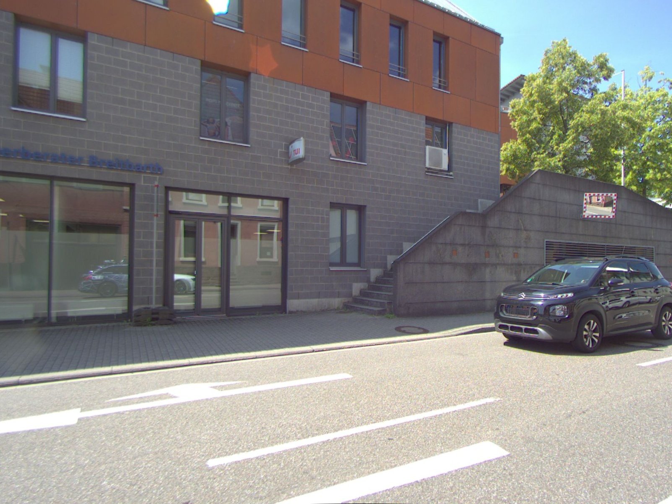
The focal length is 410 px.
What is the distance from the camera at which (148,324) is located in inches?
342

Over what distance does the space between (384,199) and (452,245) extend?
2602 millimetres

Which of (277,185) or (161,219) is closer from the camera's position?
(161,219)

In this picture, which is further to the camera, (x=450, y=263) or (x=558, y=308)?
(x=450, y=263)

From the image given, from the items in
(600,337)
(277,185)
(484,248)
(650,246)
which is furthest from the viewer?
(650,246)

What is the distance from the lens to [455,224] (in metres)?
11.2

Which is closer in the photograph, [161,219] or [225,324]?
[225,324]

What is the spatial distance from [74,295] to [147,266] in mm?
1487

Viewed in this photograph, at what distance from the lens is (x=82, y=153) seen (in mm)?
9041

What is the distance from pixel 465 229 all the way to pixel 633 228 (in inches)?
359

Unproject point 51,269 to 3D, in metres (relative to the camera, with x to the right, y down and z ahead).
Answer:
(-5.91, 0.34, 9.07)

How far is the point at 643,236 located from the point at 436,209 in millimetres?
9413

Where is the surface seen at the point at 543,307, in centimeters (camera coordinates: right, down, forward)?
(377, 97, 726)

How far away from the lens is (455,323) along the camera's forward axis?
9181mm

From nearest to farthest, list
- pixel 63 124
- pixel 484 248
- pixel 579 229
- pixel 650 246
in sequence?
pixel 63 124 < pixel 484 248 < pixel 579 229 < pixel 650 246

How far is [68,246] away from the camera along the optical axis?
361 inches

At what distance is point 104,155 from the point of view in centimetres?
920

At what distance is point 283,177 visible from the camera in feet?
36.4

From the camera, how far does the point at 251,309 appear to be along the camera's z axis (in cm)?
1083

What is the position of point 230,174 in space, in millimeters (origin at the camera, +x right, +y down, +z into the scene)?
(-2574, -1828, 10420)

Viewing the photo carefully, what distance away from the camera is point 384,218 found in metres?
12.5

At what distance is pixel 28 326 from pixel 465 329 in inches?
343

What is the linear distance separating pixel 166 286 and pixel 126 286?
0.81 meters
